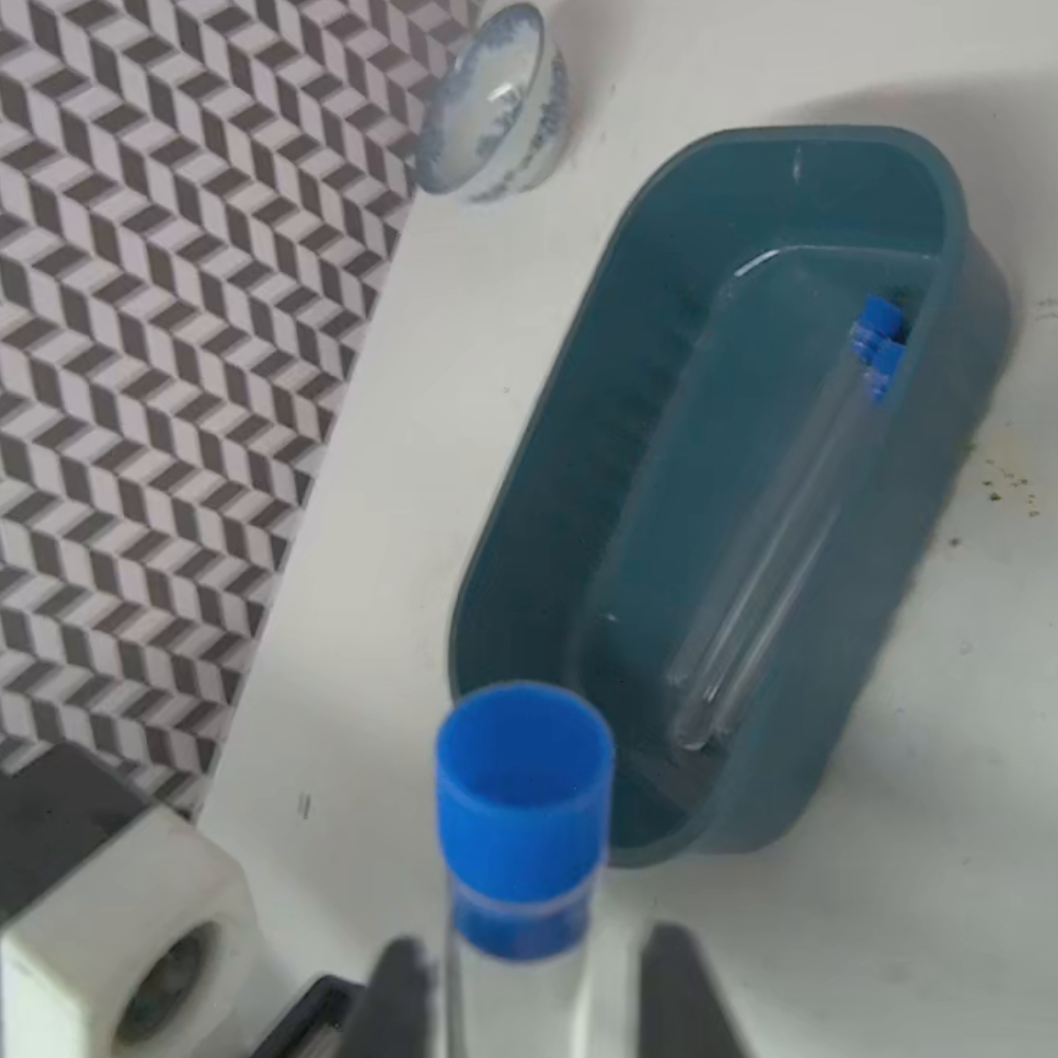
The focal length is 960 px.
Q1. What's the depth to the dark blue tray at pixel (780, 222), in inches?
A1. 15.9

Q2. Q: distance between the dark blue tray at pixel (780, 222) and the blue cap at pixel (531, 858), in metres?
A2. 0.367

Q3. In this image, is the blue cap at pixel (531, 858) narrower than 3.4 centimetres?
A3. yes

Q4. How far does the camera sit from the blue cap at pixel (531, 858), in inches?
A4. 3.0

